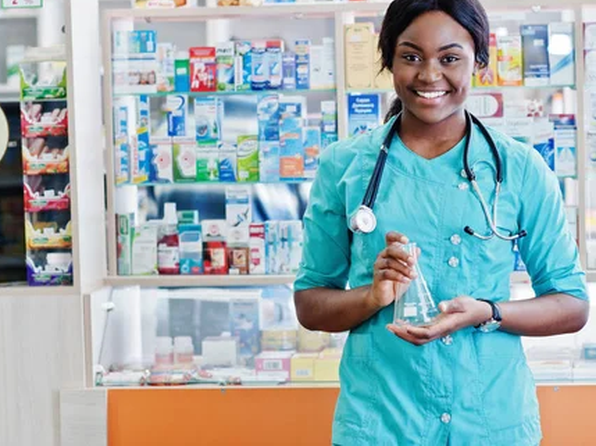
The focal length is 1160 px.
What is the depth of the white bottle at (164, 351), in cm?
382.6
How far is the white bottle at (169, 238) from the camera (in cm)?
385.5
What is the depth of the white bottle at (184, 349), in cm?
382.4
